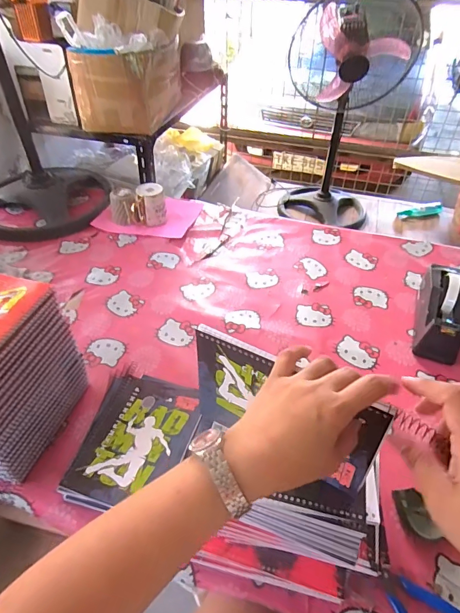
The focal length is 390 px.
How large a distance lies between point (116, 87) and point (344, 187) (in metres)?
1.267

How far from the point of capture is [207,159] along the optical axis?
1.644 m

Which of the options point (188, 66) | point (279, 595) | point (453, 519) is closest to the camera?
point (453, 519)

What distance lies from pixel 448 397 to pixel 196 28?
1.830 m

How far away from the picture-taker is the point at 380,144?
73.00 inches

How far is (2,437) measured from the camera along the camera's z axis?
0.515 meters

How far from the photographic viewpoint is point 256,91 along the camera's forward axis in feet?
5.989

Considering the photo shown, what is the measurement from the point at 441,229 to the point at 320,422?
69.58 inches

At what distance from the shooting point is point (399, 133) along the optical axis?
2526mm

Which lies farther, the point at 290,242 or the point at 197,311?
the point at 290,242

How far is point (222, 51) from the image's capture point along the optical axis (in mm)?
1719

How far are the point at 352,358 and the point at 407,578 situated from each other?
0.365 metres

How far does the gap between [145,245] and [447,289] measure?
0.719 metres

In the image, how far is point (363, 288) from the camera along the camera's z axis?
36.14 inches

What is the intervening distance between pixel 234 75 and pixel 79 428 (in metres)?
1.736

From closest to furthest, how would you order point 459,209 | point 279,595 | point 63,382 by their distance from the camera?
1. point 279,595
2. point 63,382
3. point 459,209

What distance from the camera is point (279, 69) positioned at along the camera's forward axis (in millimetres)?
1734

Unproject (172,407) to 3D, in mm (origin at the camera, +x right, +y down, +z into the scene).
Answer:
(-92, 161, 615)

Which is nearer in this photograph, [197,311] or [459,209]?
[197,311]

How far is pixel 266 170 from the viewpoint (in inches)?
109.24

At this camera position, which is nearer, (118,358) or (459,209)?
(118,358)

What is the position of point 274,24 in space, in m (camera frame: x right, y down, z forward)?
(0.188, -1.194, 1.633)

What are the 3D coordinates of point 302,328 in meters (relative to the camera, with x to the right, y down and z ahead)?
(0.155, 0.046, 0.825)
